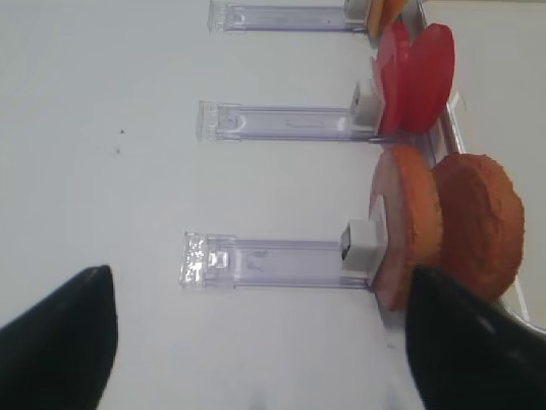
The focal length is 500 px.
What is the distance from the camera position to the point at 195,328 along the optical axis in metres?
0.322

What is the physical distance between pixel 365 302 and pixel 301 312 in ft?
0.141

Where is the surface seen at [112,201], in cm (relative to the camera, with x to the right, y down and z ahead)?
(-12.0, -0.3, 37.0)

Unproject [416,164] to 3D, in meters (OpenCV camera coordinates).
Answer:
(0.078, -0.022, 0.274)

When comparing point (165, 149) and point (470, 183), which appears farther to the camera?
point (165, 149)

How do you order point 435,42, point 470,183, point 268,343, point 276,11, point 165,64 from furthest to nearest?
point 276,11, point 165,64, point 435,42, point 268,343, point 470,183

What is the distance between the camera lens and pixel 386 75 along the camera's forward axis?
14.64 inches

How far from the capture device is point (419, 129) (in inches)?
14.74

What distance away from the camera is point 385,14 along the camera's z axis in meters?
0.433

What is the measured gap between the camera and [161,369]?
0.309 metres

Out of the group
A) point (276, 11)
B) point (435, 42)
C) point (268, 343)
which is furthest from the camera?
point (276, 11)

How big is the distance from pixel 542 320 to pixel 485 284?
3.99 inches

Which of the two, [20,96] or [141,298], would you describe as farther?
[20,96]

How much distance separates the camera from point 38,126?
1.329 feet

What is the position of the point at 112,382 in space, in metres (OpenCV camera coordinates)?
(-0.095, 0.105, 0.304)

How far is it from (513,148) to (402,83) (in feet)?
0.400

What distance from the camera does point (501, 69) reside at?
1.489ft

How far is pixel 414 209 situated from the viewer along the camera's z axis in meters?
0.258

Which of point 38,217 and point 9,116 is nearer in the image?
point 38,217

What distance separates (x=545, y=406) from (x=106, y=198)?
34.0 centimetres

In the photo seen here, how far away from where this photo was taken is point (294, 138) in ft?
1.335

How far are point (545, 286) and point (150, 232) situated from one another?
27.2 cm

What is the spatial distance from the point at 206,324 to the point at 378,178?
143 mm
